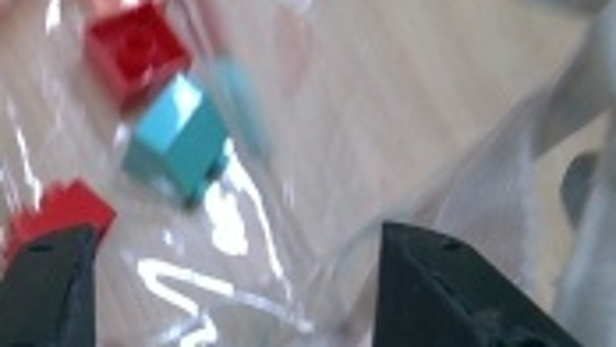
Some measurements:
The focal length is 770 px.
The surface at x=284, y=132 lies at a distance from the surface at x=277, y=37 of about 4.5 centimeters.
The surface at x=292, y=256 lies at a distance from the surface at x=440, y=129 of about 9.6 centimeters.
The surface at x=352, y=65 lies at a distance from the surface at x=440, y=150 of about 5.3 centimeters.
